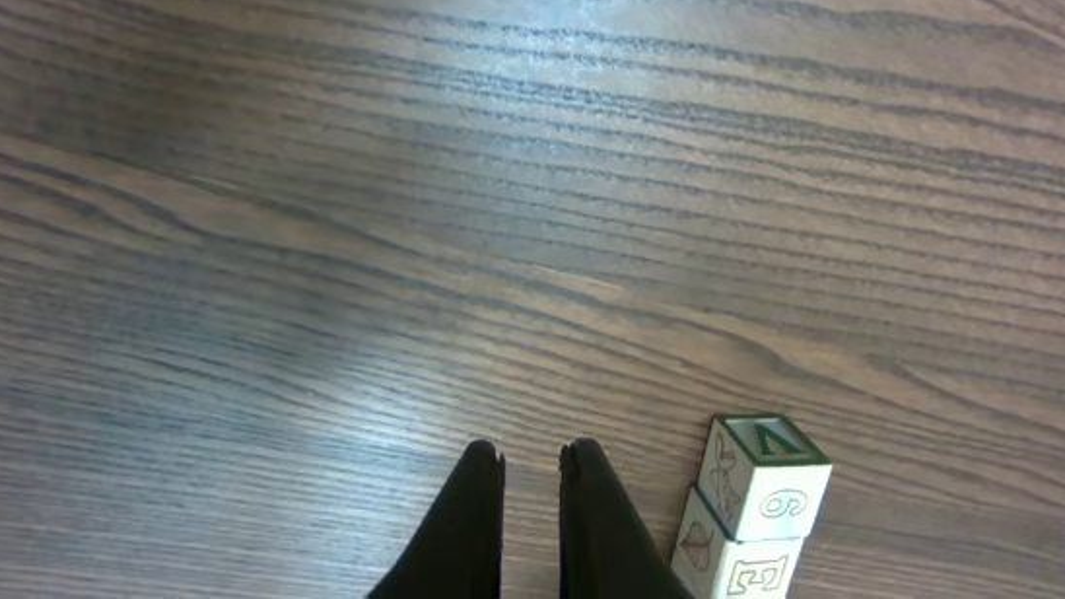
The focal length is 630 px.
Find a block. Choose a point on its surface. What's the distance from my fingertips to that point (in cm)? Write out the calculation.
Where the fingertips would meet: at (517, 474), depth ≈ 9.5 cm
Block: at (764, 473), depth ≈ 20.3 cm
Forward = object depth - fingertip depth = 20.3 - 9.5 = 10.8 cm
Right of the fingertips ≈ 7.9 cm
Down from the fingertips ≈ 3.8 cm
Distance = √(forward² + right² + down²) = √(10.8² + 7.9² + 3.8²) = 13.9 cm
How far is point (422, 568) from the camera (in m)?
0.06
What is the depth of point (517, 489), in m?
0.22
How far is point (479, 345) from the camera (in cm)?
20.1
